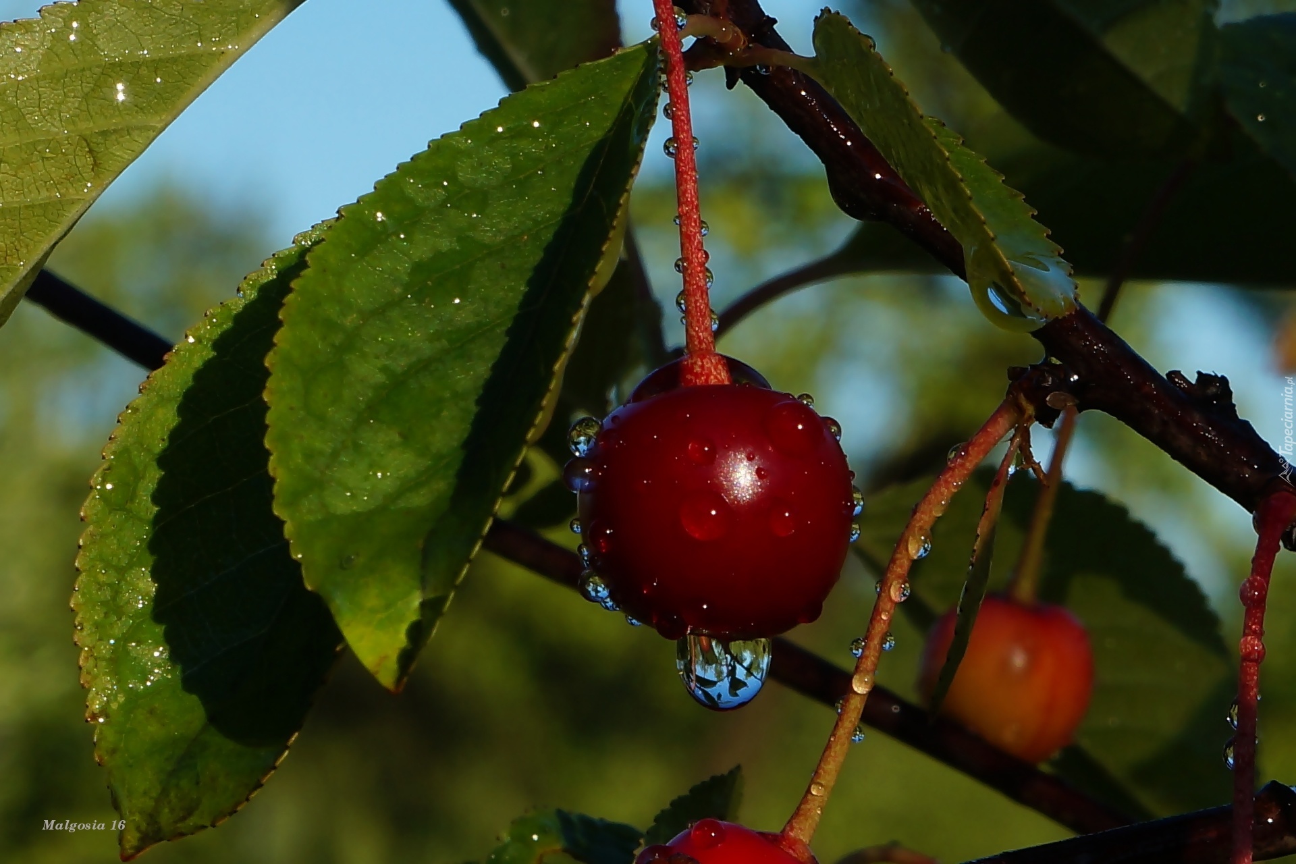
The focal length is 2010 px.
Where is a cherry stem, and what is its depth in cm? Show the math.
Position in the image: (888, 607)
Endpoints: (787, 837), (1012, 394)
Apparent size = sqrt((1012 - 787)^2 + (837 - 394)^2) = 497 px
True size ≈ 2.9 cm
Depth = focal length * true size / apparent size = 2010 * 2.9 / 497 = 11.7 cm
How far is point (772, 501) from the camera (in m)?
0.12
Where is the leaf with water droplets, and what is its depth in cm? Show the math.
Position in the image: (442, 345)
Endpoints: (333, 614), (629, 49)
Apparent size = sqrt((629 - 333)^2 + (614 - 49)^2) = 638 px
True size ≈ 3.7 cm
Depth = focal length * true size / apparent size = 2010 * 3.7 / 638 = 11.7 cm
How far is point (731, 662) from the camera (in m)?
0.13
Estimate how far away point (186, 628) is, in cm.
13.1
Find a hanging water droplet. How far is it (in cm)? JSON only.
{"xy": [722, 670], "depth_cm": 13.3}
